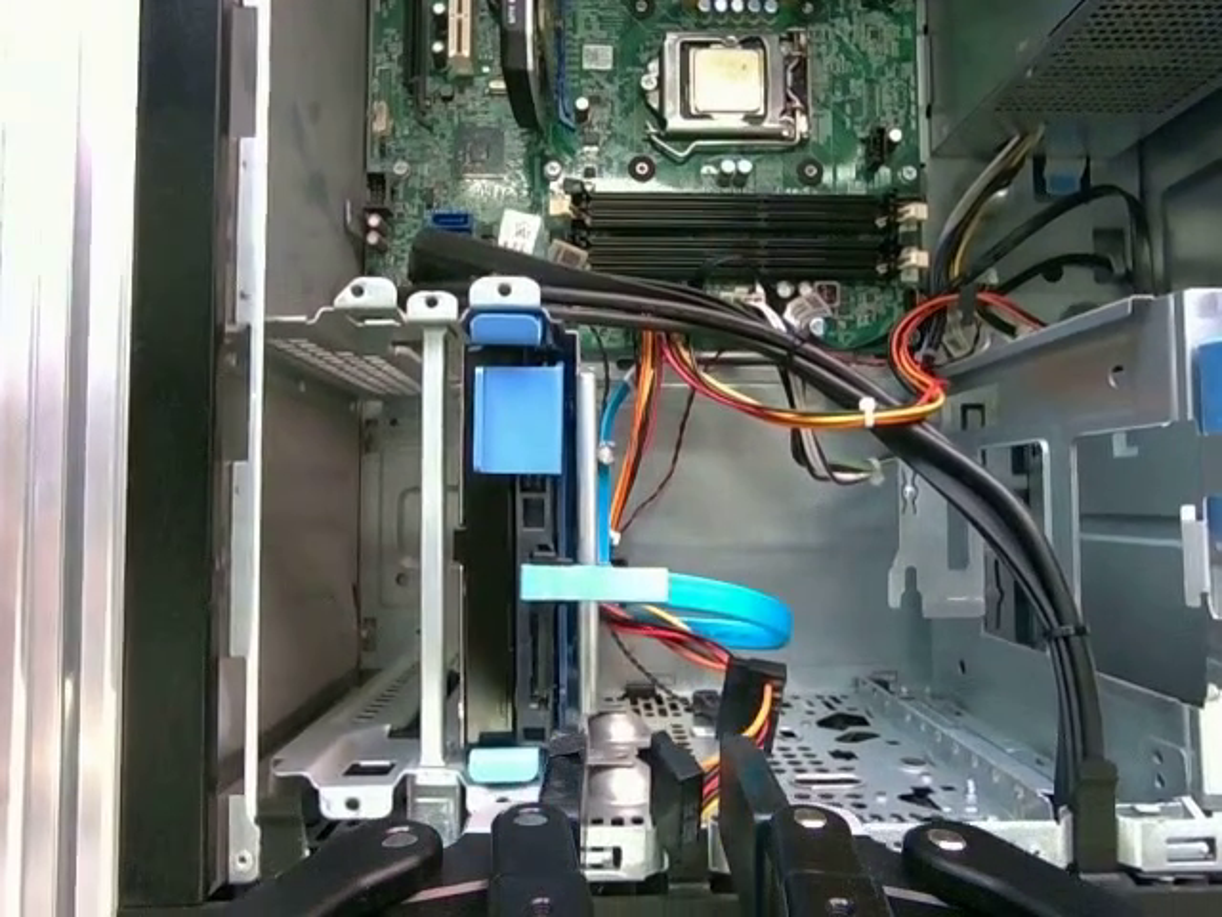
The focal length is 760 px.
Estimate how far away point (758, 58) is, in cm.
33.0
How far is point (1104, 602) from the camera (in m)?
0.218
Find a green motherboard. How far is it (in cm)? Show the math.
Pixel: (447, 142)
Endpoints: (369, 139), (917, 139)
Apparent size = 917 − 369 = 548 px
Physical size ≈ 24.3 cm
Depth = focal length × physical size ÷ apparent size = 760 × 24.3 ÷ 548 = 33.7 cm
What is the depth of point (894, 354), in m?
0.295
